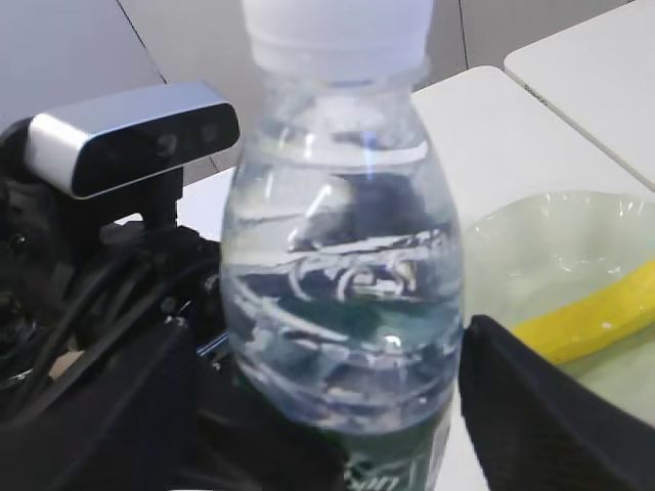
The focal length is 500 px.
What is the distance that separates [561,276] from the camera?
46.1cm

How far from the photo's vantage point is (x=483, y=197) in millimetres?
567

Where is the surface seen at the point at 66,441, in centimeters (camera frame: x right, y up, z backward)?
(-3.7, -3.0, -7.1)

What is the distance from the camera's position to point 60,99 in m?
1.161

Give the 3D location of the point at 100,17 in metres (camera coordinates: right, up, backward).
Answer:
(-0.478, 0.434, -1.056)

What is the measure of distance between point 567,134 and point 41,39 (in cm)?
104.2

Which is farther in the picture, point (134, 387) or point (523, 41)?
point (523, 41)

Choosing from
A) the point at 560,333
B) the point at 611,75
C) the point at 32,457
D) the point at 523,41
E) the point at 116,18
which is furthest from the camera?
the point at 523,41

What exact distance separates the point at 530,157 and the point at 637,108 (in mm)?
140

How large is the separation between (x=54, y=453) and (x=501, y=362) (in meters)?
0.075

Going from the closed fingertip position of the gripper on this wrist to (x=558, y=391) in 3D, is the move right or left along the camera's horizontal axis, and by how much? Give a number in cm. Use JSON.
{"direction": "right", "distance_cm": 3.9}

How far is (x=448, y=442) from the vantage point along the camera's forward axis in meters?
0.395

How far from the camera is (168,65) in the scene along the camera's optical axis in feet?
3.702

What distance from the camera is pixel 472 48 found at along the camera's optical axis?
4.585 ft

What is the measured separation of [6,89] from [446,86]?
0.970m

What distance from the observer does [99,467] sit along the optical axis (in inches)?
2.87

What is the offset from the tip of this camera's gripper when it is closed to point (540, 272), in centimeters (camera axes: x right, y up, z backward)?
(19.7, -1.8, -34.7)

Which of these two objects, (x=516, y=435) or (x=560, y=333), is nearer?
(x=516, y=435)

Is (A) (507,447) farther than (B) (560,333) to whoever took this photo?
No

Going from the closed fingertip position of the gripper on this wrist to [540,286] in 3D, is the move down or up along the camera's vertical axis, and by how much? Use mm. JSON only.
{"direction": "down", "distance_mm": 30}

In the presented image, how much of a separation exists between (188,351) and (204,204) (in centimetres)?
62.4

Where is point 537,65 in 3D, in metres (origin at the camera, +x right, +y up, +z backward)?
(0.297, 0.228, -0.723)

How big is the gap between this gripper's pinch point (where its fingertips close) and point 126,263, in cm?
9.6

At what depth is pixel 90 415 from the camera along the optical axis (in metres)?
0.078

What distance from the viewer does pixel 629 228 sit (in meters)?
0.441

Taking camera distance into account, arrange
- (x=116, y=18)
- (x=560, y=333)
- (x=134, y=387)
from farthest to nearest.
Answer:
(x=116, y=18)
(x=560, y=333)
(x=134, y=387)

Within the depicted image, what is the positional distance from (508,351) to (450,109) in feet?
2.135
